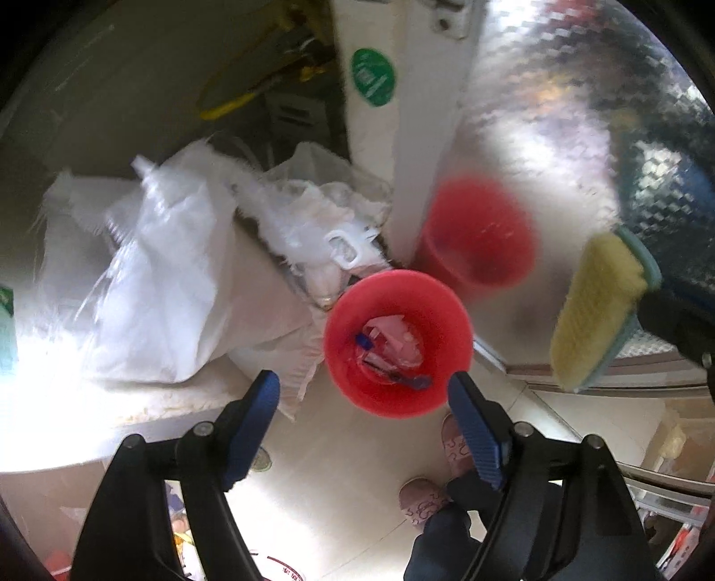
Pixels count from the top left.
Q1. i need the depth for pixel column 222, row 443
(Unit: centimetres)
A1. 6.4 centimetres

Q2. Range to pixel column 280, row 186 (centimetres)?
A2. 27.0 centimetres

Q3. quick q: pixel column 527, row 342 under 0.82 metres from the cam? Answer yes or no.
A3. yes

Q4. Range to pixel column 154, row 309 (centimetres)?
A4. 15.8 centimetres

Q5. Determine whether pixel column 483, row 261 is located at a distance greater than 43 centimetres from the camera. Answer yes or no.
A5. no

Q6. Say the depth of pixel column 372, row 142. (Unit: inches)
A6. 9.9 inches

